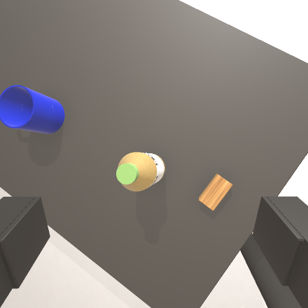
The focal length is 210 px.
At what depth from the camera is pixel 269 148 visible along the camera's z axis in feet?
1.337

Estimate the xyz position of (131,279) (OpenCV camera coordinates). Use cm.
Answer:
(-5.0, 27.5, 45.7)

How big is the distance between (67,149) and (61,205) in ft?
0.440

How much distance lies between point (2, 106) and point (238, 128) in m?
0.483

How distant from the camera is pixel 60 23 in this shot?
1.657 ft

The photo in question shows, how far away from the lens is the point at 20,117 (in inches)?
18.62

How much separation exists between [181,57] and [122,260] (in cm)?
46.1

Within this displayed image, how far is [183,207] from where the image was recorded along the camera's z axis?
43.8 centimetres

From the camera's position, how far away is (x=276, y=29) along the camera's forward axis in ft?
3.971

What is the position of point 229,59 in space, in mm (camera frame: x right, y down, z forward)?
(155, -195, 426)

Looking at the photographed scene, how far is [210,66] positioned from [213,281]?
442mm

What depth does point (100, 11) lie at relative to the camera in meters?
0.485

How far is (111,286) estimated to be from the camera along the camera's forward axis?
1.378 metres

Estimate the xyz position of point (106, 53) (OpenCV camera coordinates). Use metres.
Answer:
(-0.108, -0.230, 0.480)

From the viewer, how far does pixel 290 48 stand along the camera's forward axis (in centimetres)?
119.4

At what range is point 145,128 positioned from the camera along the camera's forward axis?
0.458 m
